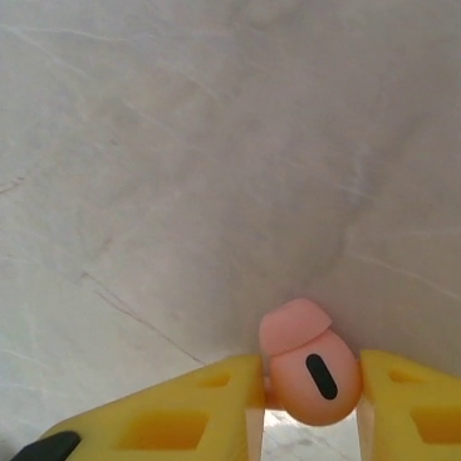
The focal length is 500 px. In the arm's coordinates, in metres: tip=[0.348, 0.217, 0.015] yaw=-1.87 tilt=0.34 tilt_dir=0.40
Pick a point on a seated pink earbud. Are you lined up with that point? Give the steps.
Seated pink earbud: pixel (315, 378)
Spot straight below the gripper: (308, 377)
Offset right in the image ≈ 0.004 m
Offset up in the image ≈ 0.005 m
Image right, in the arm's axes = (cos(yaw), sin(yaw)) = (cos(-1.87), sin(-1.87)) = (-0.295, -0.956)
Image up, in the arm's axes = (-sin(yaw), cos(yaw)) = (0.956, -0.295)
Move = offset right · image right + offset up · image up = 0.004 · (-0.295, -0.956) + 0.005 · (0.956, -0.295) = (0.004, -0.005) m
Target = tip + move = (0.348, 0.217) + (0.004, -0.005) = (0.352, 0.212) m
Distance to move = √(0.004² + (-0.005)²) = 0.006 m
Lined up (within 0.02 m)? 0.006 < 0.02, so yes
